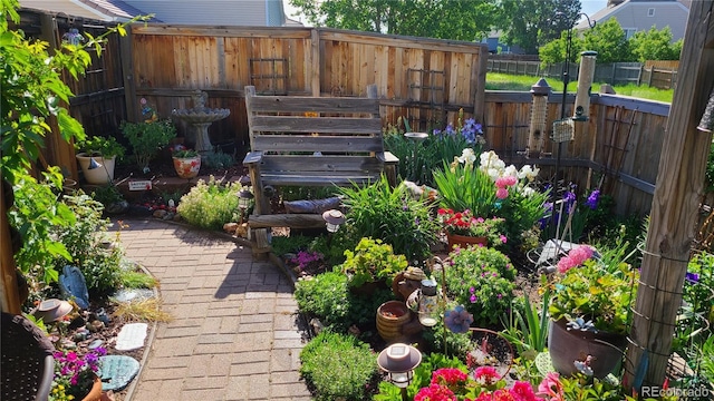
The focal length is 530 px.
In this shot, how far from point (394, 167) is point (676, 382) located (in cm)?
299

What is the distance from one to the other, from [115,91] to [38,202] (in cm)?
538

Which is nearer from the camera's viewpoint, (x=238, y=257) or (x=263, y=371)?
(x=263, y=371)

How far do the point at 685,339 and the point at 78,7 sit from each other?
13.9m

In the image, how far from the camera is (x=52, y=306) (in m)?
2.76

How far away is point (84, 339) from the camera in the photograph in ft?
10.5

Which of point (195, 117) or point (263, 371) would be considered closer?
point (263, 371)

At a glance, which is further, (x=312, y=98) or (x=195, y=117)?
(x=195, y=117)

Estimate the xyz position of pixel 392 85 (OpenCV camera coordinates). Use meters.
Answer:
(0.48, -1.57, 7.16)

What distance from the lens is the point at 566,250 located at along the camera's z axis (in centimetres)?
383

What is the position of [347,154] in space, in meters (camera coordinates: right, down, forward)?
(-0.10, -0.50, 5.70)

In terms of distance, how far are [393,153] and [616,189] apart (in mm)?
2488

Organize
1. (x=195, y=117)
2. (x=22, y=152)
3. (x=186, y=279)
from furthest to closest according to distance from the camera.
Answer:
1. (x=195, y=117)
2. (x=186, y=279)
3. (x=22, y=152)

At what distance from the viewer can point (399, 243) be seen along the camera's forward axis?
12.9 ft

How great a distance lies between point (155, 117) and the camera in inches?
277

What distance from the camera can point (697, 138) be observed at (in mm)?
1798

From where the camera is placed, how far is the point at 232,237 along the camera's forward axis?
5207 millimetres

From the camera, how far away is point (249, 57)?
7.47 m

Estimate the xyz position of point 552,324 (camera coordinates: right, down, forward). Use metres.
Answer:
(0.90, 0.57, 2.41)

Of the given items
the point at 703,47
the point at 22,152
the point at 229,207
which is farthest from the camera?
the point at 229,207

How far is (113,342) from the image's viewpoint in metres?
3.27

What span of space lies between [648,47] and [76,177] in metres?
22.5

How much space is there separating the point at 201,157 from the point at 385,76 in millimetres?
2686
